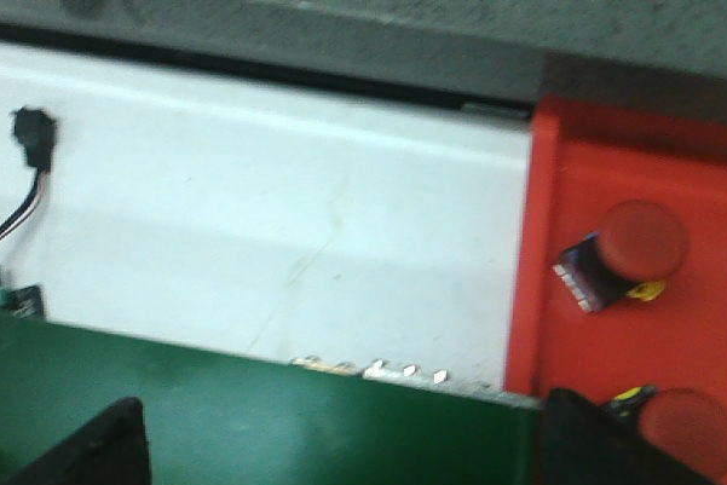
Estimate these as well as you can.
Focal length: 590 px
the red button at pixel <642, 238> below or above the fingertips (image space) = above
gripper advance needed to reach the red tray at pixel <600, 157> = 25.9 centimetres
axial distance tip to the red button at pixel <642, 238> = 15.6 centimetres
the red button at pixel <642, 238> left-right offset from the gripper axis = right by 12.8 centimetres
